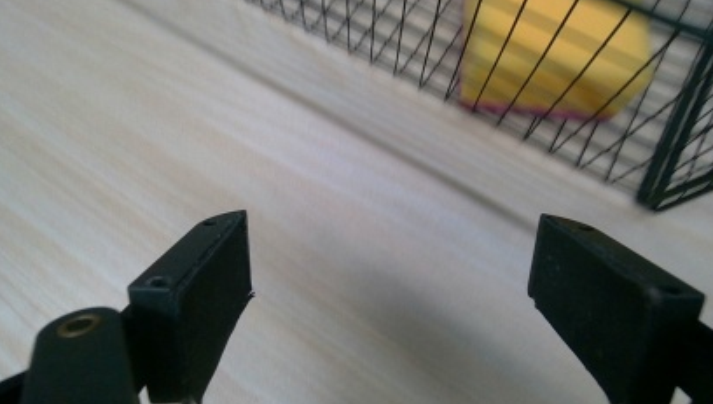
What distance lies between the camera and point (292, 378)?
0.141 meters

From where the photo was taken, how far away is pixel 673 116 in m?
0.172

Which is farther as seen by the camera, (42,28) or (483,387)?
(42,28)

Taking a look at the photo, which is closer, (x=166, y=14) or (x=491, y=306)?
(x=491, y=306)

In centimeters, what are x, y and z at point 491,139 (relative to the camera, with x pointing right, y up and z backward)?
(6.1, 2.8, -17.2)

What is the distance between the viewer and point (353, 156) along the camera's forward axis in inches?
6.69

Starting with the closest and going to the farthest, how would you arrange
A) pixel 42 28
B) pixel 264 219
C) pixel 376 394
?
1. pixel 376 394
2. pixel 264 219
3. pixel 42 28

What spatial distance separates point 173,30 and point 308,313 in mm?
161

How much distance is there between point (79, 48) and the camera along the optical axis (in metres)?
0.194

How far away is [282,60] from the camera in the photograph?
0.188 meters

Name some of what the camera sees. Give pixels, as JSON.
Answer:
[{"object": "sponge", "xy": [549, 55]}]

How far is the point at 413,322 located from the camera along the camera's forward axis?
0.481 ft

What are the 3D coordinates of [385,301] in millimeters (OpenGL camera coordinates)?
(11, -39, -149)

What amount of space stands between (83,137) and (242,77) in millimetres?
79

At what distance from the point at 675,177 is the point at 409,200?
11.3 cm

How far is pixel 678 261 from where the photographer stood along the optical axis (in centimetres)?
15.2

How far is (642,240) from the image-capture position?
0.155 m

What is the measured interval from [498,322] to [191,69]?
0.182m
